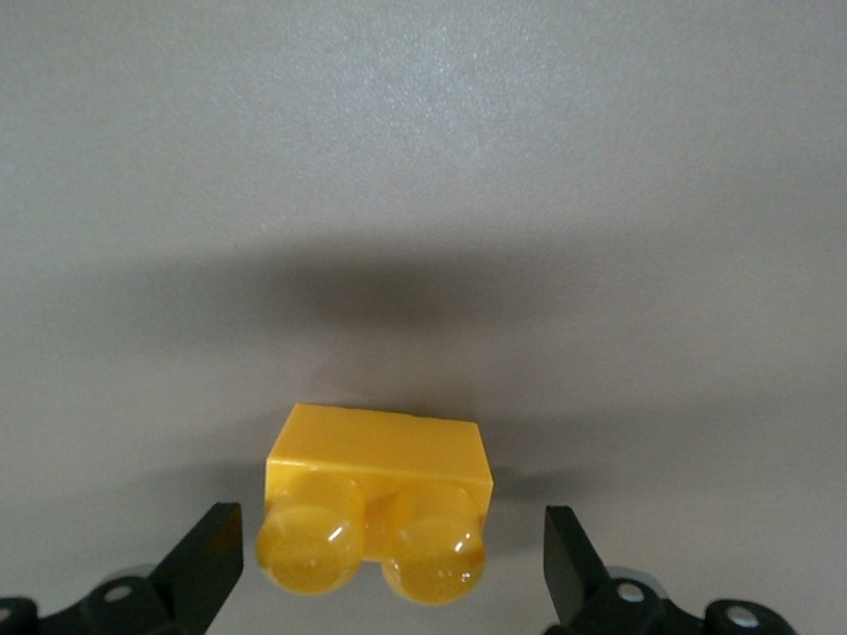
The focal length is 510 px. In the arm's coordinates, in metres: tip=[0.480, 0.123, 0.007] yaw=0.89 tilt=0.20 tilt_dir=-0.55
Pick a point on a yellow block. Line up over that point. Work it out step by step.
Yellow block: pixel (389, 488)
Where the gripper would land: (395, 517)
Gap right in the image ~ 0.000 m
Gap up in the image ~ 0.024 m
Image right, in the arm's axes = (cos(yaw), sin(yaw)) = (cos(0.89), sin(0.89)) = (0.629, 0.777)
Image up, in the arm's axes = (-sin(yaw), cos(yaw)) = (-0.777, 0.629)
Move = gap right * image right + gap up * image up = 0.000 * (0.629, 0.777) + 0.024 * (-0.777, 0.629) = (-0.019, 0.015) m
Target = tip + move = (0.480, 0.123) + (-0.019, 0.015) = (0.461, 0.138) m
Distance to move = sqrt((-0.019)**2 + 0.015**2) = 0.024 m
Lined up to begin with (within 0.02 m)? 0.024 >= 0.02, so no
